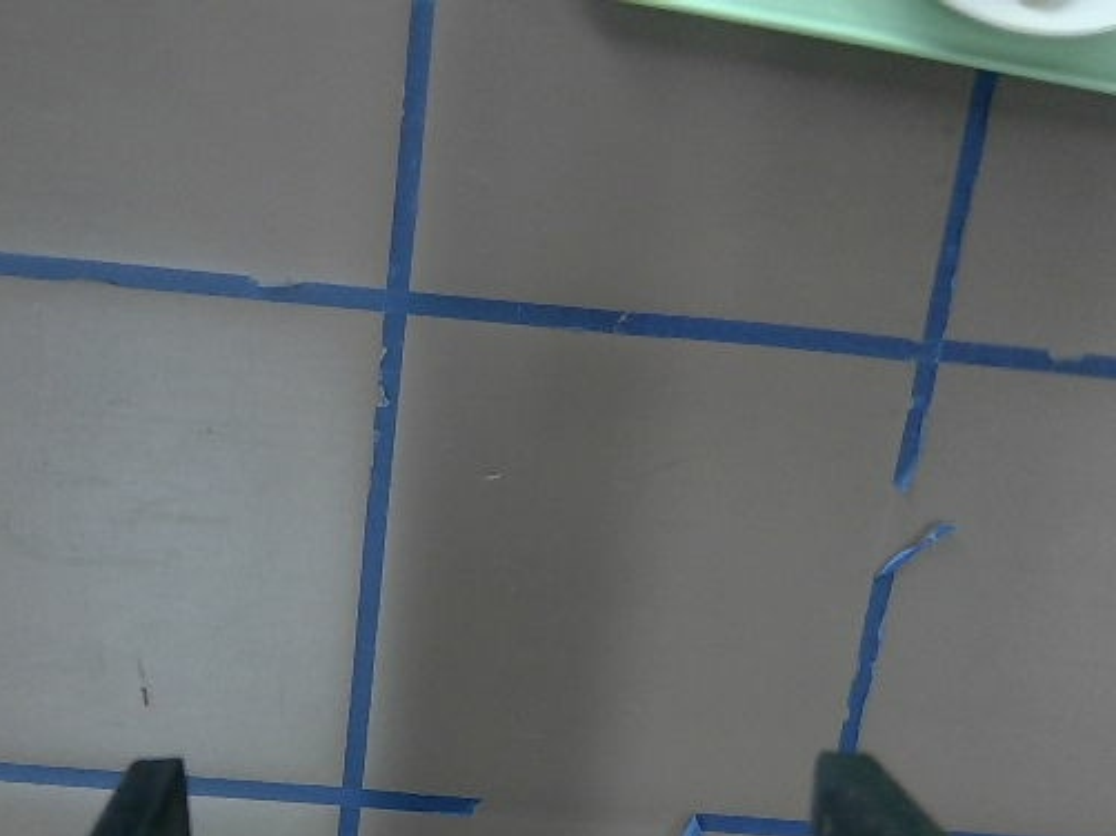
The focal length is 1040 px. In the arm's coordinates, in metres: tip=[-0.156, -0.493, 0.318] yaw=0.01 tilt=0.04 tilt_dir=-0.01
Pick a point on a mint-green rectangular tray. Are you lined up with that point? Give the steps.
Mint-green rectangular tray: at (1083, 54)
Spot straight below the gripper: (435, 470)
Gap right in the image ≈ 0.275 m
Gap up in the image ≈ 0.172 m
Image right, in the arm's axes = (cos(yaw), sin(yaw)) = (cos(0.01), sin(0.01)) = (1.000, 0.010)
Image up, in the arm's axes = (-sin(yaw), cos(yaw)) = (-0.010, 1.000)
Move = gap right × image right + gap up × image up = 0.275 × (1.000, 0.010) + 0.172 × (-0.010, 1.000) = (0.273, 0.175) m
New position = tip + move = (-0.156, -0.493) + (0.273, 0.175) = (0.117, -0.318) m
Distance to move = √(0.273² + 0.175²) = 0.324 m
Lined up (within 0.02 m)? 0.324 ≥ 0.02, so no
